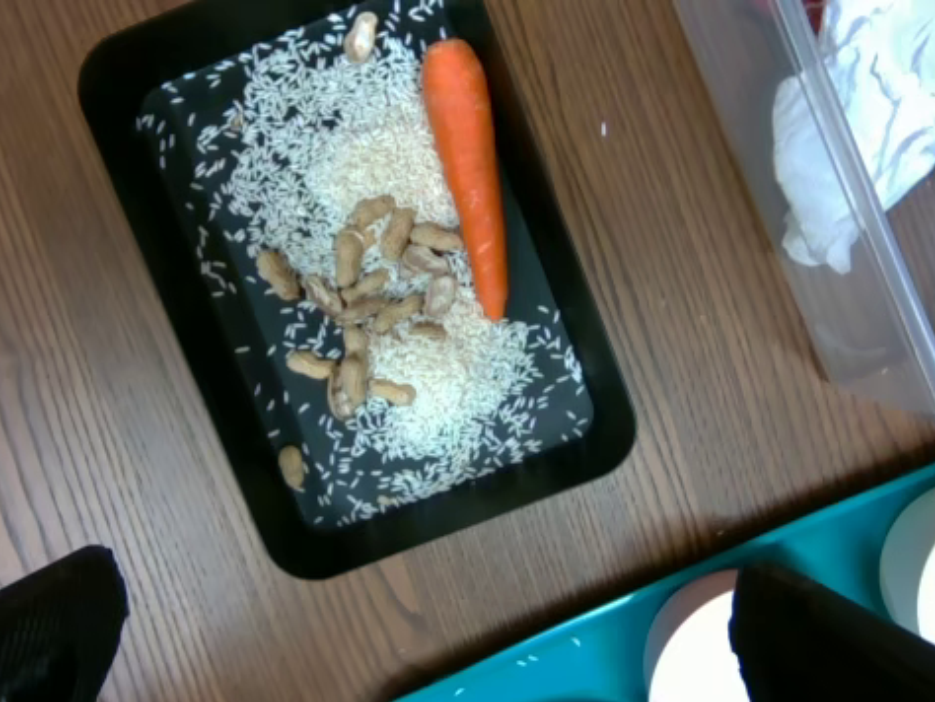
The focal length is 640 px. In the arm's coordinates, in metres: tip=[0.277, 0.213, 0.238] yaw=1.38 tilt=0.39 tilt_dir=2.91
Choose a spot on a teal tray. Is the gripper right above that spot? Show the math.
Teal tray: at (575, 669)
Going straight down, the gripper lands at: (419, 391)
Gap right in the picture ~ 0.086 m
Gap up in the picture ~ -0.152 m
Picture right, in the arm's axes = (cos(yaw), sin(yaw)) = (cos(1.38), sin(1.38)) = (0.190, 0.982)
Picture up, in the arm's axes = (-sin(yaw), cos(yaw)) = (-0.982, 0.190)
Move = gap right * picture right + gap up * picture up = 0.086 * (0.190, 0.982) + (-0.152) * (-0.982, 0.190) = (0.166, 0.056) m
New position = tip + move = (0.277, 0.213) + (0.166, 0.056) = (0.443, 0.269) m
Length of the move = sqrt(0.166**2 + 0.056**2) = 0.175 m
Lined up (within 0.02 m)? 0.175 >= 0.02, so no
